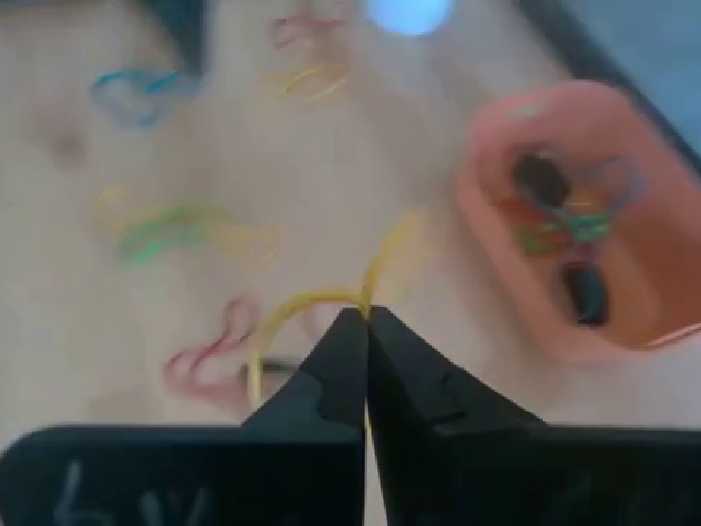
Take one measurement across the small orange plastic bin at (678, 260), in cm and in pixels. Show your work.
Physical span ≈ 15.7 cm
Opposite edges: (500, 277), (689, 169)
Span in pixels = √((689 − 500)² + (277 − 169)²) = 218 px
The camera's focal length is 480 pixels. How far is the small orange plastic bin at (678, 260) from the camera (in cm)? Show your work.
Distance from the camera = focal length × physical span ÷ span in pixels = 480 × 15.7 ÷ 218 = 34.6 cm
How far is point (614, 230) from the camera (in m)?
0.395
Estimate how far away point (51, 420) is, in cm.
30.1
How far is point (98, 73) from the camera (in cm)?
42.9
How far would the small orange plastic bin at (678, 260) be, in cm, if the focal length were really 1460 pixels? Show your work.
Distance from the camera = focal length × physical span ÷ span in pixels = 1460 × 15.7 ÷ 218 = 105.1 cm
